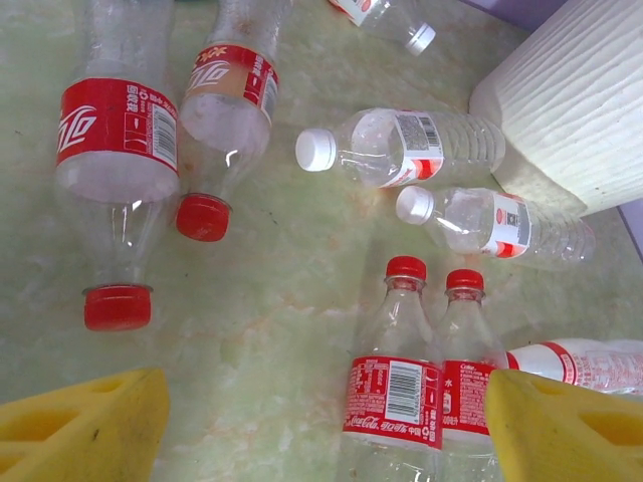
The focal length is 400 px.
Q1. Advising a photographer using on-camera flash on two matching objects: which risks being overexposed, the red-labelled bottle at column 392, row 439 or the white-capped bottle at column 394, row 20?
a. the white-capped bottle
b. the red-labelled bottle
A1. b. the red-labelled bottle

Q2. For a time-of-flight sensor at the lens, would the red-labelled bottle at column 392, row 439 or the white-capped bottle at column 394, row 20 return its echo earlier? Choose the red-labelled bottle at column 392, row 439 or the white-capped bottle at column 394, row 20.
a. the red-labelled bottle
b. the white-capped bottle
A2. a. the red-labelled bottle

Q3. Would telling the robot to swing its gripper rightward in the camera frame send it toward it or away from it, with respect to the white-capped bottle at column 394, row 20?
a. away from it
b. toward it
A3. b. toward it

